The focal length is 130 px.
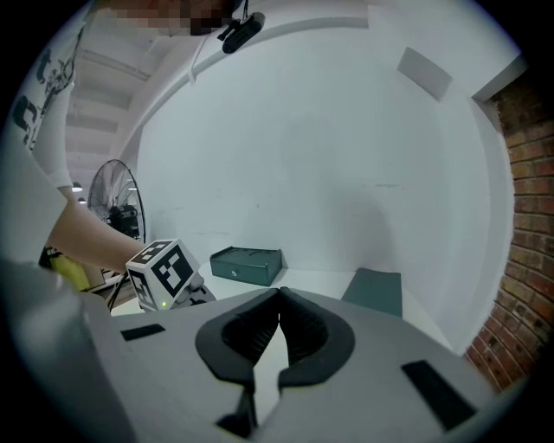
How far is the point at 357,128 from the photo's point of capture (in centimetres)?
38.3

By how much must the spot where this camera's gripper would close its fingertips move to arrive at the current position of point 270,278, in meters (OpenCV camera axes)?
(-0.020, 0.142, 0.311)

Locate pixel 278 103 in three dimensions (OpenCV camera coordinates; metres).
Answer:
(-0.001, -0.514, 0.460)

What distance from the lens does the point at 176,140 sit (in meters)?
0.70

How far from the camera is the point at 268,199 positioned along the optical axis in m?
0.52

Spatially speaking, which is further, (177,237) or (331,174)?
(177,237)

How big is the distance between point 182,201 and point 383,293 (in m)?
1.05

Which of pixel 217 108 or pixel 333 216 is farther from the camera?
pixel 217 108

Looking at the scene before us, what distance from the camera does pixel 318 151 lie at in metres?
0.44

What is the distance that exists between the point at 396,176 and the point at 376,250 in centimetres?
28.3

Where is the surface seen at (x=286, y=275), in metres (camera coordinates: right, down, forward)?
(0.032, 0.209, 0.469)

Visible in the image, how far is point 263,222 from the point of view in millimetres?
542

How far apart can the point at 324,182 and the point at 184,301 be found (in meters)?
0.51

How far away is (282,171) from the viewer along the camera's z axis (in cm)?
49.2

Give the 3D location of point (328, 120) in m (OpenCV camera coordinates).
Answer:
(0.191, -0.382, 0.411)

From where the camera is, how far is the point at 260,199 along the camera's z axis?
53.3cm

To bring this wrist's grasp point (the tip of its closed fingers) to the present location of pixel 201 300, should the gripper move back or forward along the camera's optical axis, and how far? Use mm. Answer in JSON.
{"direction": "forward", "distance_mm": 97}

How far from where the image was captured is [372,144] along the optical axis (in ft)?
1.23

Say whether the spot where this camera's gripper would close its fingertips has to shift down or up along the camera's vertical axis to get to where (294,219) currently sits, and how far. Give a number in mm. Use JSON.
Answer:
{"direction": "up", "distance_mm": 57}

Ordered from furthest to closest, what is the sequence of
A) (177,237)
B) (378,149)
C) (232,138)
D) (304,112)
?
1. (177,237)
2. (232,138)
3. (304,112)
4. (378,149)

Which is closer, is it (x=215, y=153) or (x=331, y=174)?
(x=331, y=174)

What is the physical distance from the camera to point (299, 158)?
1.524 feet

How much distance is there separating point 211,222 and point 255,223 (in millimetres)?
265

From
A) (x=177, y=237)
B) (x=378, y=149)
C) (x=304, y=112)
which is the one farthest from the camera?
(x=177, y=237)

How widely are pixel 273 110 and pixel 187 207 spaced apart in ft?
2.30

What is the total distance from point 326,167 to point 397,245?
397 mm

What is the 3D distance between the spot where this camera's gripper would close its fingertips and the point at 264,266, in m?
0.32
